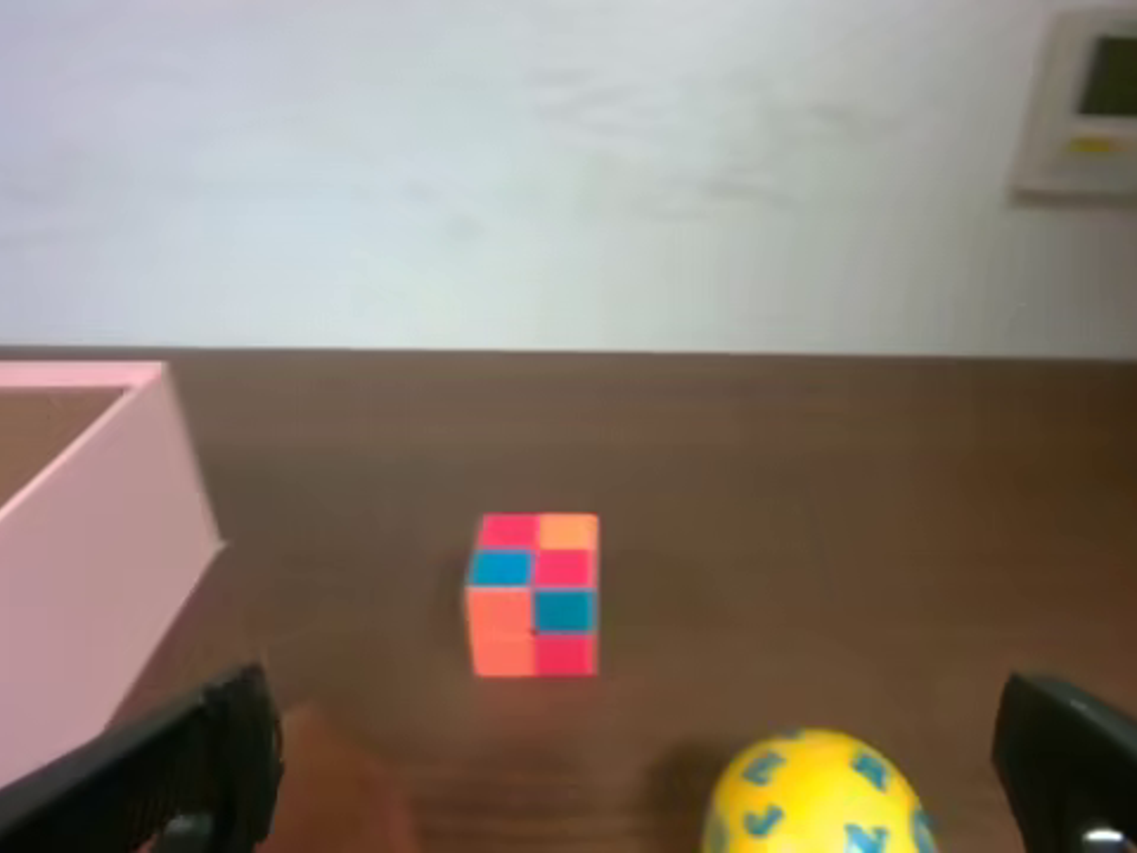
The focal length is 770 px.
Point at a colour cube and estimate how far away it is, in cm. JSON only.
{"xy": [529, 595], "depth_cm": 30.7}
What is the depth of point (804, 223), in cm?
59.2
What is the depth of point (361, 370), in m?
0.584
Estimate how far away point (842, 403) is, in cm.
57.0
